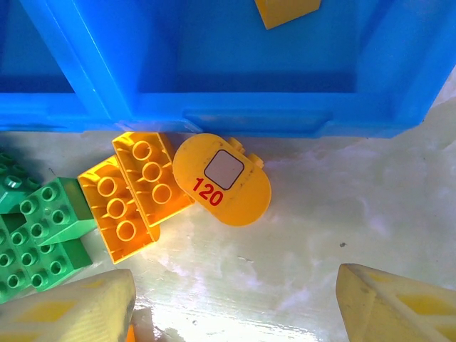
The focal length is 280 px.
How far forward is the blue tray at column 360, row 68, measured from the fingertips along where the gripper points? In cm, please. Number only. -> 12.1
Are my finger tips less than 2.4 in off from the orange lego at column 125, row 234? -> No.
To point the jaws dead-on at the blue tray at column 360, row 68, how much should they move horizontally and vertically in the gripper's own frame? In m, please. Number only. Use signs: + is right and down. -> +0.082, -0.058
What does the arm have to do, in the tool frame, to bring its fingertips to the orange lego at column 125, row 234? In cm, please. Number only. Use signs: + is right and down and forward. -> -6.9, +4.0, +7.6
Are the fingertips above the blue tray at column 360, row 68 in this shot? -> No.
